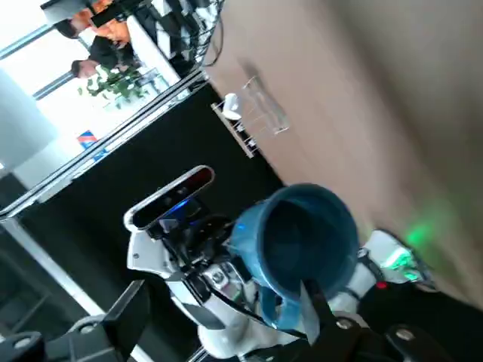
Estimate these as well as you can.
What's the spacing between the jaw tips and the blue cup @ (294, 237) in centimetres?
9.4 cm.
